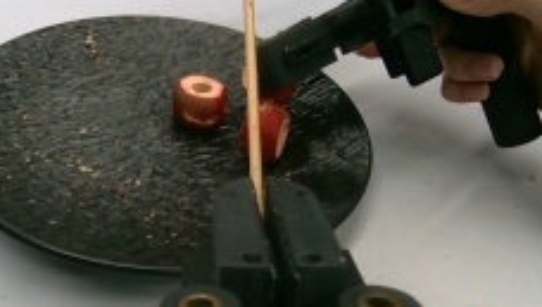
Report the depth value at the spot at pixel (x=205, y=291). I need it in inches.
roughly 2.9 inches
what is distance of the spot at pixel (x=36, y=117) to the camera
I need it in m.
roughly 0.246 meters
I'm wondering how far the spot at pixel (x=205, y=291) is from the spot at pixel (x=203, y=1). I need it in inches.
roughly 15.3 inches
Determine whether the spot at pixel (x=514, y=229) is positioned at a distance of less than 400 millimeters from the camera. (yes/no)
yes
